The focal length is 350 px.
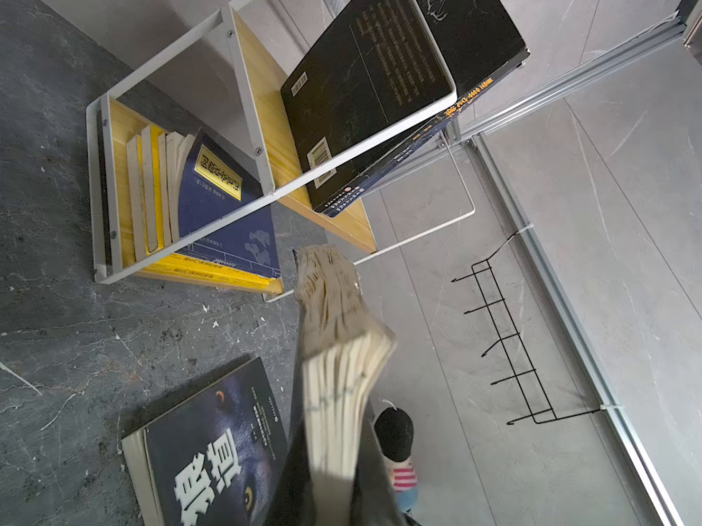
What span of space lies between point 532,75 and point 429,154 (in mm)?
287

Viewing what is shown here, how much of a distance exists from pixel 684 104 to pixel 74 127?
114.2 centimetres

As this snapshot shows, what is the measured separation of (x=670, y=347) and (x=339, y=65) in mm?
834

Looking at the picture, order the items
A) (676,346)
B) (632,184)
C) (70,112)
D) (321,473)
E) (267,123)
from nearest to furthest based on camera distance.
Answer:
1. (321,473)
2. (267,123)
3. (70,112)
4. (676,346)
5. (632,184)

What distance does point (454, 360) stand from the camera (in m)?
0.883

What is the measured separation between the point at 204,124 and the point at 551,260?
793mm

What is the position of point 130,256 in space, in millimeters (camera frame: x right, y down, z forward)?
(-218, -7, 339)

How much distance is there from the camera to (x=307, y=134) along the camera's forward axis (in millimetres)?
350

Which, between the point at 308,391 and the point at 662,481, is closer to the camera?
the point at 308,391

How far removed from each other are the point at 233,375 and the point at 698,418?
0.850m

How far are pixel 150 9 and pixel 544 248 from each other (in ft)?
2.859

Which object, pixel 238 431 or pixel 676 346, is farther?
pixel 676 346

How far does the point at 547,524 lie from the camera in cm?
76.7

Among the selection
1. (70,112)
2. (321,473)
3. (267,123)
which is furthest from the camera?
(70,112)

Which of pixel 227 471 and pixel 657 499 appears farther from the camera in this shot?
pixel 657 499

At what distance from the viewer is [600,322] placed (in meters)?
0.790

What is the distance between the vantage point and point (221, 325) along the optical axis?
1.571 ft

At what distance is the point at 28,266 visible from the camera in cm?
28.6

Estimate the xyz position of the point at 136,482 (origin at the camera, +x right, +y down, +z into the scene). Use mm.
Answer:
(-188, 178, 311)

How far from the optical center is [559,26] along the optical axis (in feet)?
2.339

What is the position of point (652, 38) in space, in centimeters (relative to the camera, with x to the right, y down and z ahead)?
(69.1, -48.5, 81.9)

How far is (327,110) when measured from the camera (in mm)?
332

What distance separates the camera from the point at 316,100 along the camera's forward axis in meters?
0.342
